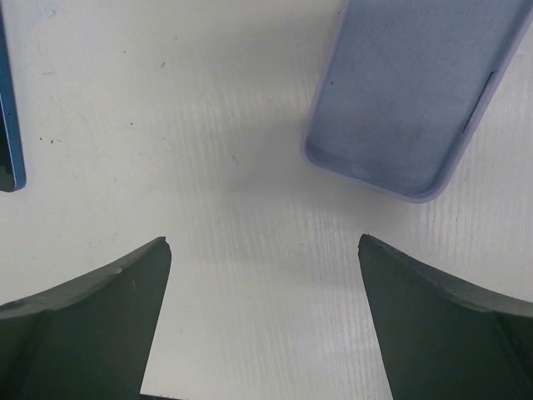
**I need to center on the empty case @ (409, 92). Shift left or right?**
Confirmed: right.

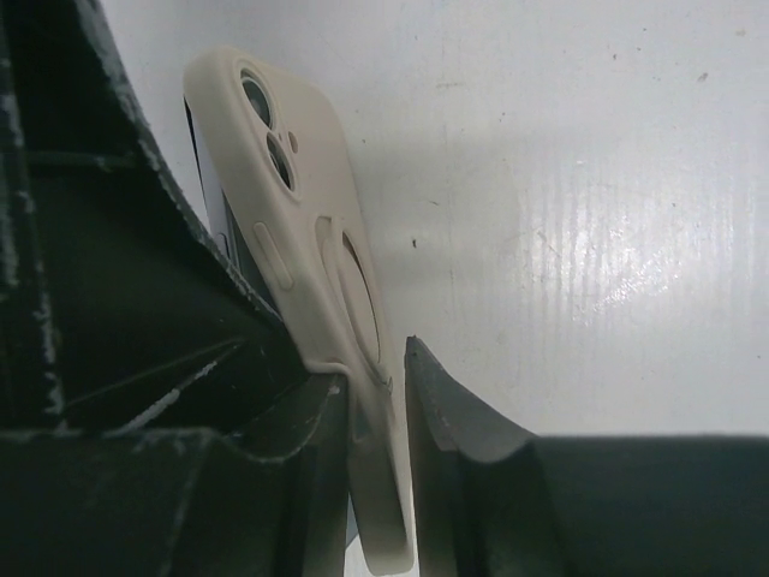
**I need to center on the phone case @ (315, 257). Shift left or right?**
Confirmed: left.

